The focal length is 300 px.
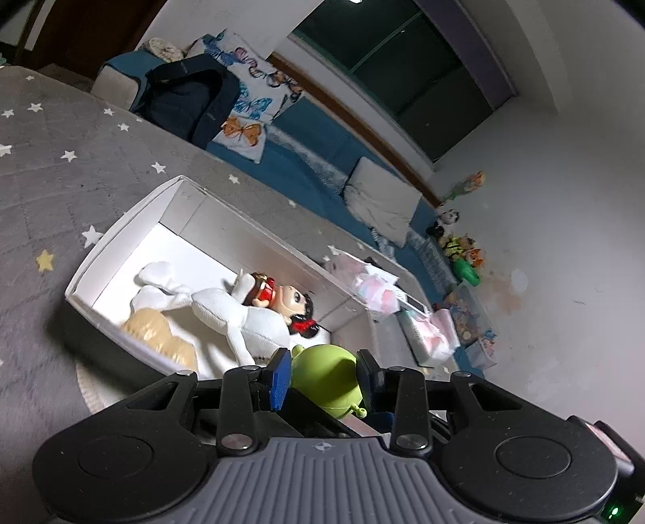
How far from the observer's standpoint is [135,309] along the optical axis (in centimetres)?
22.0

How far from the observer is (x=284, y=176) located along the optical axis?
1.497 meters

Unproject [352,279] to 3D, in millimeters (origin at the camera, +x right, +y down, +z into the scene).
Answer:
(40, -6, 438)

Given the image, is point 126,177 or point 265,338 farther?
point 126,177

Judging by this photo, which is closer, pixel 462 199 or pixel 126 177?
pixel 126 177

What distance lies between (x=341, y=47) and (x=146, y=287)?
2588mm

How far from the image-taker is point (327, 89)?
1965mm

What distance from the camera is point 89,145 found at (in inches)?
10.59

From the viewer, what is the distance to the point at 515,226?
2045 mm

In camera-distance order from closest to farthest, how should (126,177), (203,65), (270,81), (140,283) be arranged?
(140,283) < (126,177) < (203,65) < (270,81)

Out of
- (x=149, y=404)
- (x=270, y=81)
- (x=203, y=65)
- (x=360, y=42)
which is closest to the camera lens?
(x=149, y=404)

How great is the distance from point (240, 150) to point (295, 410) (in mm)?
1392

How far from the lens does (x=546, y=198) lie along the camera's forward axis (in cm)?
187.3

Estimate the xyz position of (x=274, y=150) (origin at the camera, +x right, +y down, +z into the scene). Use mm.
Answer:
(-290, -760, 1584)

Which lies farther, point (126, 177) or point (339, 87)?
point (339, 87)

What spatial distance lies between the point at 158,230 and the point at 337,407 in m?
0.267

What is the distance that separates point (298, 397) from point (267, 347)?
105mm

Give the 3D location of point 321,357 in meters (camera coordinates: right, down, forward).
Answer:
(-0.002, 0.043, 0.168)

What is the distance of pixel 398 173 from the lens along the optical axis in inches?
95.05

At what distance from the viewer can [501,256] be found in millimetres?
2087

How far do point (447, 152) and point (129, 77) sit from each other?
2.989m

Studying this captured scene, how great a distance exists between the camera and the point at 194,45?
40.54 inches

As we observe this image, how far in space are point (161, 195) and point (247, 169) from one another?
1147 mm
